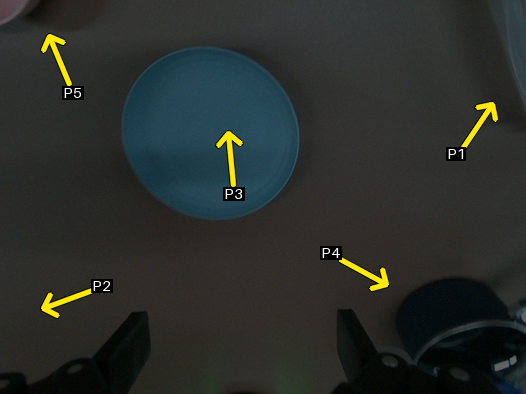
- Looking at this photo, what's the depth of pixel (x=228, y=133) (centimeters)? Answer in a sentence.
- Pixel (x=228, y=133) sits 37.8 centimetres from the camera.
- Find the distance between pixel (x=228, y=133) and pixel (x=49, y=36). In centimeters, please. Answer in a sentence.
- Between pixel (x=228, y=133) and pixel (x=49, y=36), the distance is 21.3 centimetres.
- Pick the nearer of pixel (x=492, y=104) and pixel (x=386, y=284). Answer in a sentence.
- Of pixel (x=492, y=104) and pixel (x=386, y=284), nearest the camera position is pixel (x=492, y=104).
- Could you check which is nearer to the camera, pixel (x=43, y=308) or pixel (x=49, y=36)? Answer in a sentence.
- Looking at pixel (x=43, y=308) and pixel (x=49, y=36), what sits nearer the lens is pixel (x=49, y=36).
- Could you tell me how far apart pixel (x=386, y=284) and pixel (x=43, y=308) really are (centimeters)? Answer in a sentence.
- The real-world distance between pixel (x=386, y=284) and pixel (x=43, y=308) is approximately 54.9 centimetres.
